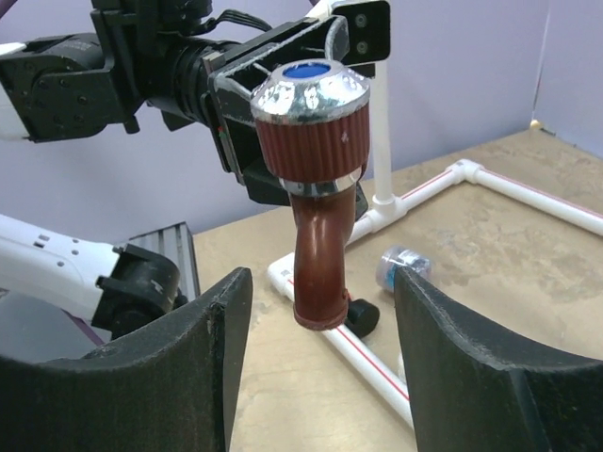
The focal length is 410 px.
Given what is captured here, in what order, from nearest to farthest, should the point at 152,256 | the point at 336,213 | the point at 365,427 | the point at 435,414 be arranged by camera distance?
the point at 435,414, the point at 336,213, the point at 365,427, the point at 152,256

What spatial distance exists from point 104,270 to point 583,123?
809mm

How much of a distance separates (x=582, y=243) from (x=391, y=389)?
1.144 feet

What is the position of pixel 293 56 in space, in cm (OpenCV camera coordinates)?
(-0.4, -9.2, 22.4)

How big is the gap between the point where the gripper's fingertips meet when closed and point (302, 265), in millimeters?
18

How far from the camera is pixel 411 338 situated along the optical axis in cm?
11.3

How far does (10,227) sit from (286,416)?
318 millimetres

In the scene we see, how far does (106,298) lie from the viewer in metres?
0.391

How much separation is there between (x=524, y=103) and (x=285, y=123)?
864 mm

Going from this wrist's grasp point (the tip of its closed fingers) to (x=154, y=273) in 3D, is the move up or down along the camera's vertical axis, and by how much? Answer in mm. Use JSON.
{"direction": "down", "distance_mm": 31}

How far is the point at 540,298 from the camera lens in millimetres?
470

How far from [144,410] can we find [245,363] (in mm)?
441

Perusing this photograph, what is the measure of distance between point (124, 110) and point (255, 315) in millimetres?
329

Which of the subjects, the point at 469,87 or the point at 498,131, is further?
the point at 498,131

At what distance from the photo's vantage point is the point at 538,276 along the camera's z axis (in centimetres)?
49.7

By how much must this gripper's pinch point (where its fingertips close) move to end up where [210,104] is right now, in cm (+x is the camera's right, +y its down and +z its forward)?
(-5.6, -8.2, 7.1)

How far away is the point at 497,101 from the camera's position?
2.591 ft

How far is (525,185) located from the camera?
0.611 m

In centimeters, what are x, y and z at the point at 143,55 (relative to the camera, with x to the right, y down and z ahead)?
(-10.2, -11.1, 27.3)

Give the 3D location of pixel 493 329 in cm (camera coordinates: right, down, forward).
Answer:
(4.2, 2.3, 8.7)

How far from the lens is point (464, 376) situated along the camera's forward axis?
0.070 meters

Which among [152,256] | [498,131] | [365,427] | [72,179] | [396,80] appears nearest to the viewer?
[365,427]

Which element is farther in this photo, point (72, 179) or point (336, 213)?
point (72, 179)

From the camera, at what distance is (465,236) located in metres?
0.582

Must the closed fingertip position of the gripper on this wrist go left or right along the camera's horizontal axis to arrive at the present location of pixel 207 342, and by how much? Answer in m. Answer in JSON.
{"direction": "left", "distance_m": 0.029}

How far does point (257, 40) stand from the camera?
0.230 meters

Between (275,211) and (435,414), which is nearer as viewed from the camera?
(435,414)
